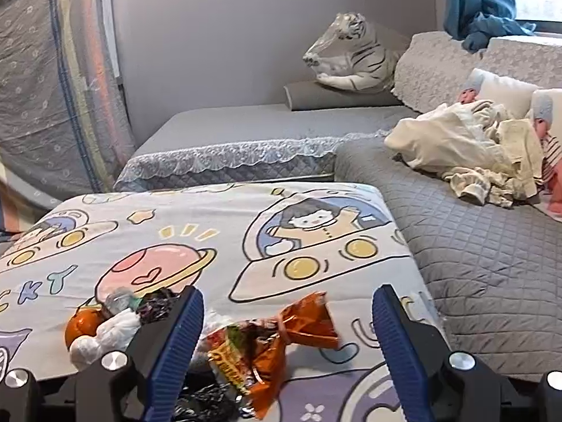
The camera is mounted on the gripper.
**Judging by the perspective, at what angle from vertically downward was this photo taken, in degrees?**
63

